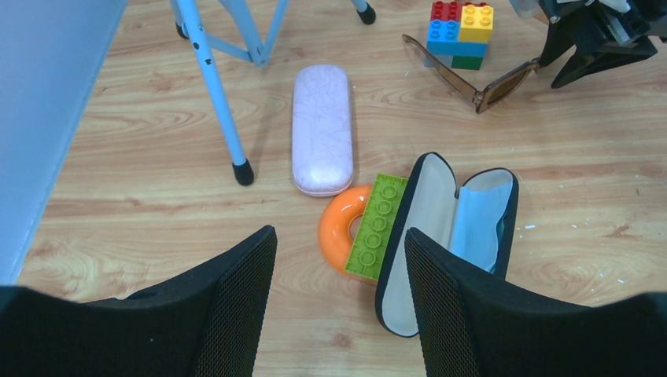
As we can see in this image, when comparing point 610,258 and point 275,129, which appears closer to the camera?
point 610,258

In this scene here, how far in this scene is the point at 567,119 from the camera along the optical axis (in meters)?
0.35

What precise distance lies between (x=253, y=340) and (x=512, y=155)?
320 millimetres

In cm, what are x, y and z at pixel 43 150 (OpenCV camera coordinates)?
(-37.6, -5.3, 42.6)

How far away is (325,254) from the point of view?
31.6 cm

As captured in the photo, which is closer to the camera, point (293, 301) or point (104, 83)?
point (293, 301)

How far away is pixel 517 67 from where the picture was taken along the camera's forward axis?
356 millimetres

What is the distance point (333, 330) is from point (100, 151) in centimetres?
35.7

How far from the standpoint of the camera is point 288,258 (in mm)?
327

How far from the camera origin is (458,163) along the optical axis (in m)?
0.35

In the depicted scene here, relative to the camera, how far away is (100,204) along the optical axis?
1.250 ft

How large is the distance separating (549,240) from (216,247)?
0.31m

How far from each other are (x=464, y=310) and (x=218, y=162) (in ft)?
1.17

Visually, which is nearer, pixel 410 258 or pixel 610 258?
pixel 410 258

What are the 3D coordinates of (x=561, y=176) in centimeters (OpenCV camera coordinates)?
(21.6, -1.5, 32.6)

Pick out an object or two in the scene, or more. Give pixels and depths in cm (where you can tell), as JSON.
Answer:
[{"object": "green brick", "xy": [378, 227], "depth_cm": 30.1}, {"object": "open black case", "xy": [440, 236]}, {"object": "light-blue cloth", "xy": [480, 220], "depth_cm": 29.0}, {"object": "orange ring", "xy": [337, 232]}]

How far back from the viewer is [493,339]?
0.06 metres

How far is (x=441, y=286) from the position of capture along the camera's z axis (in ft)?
0.31
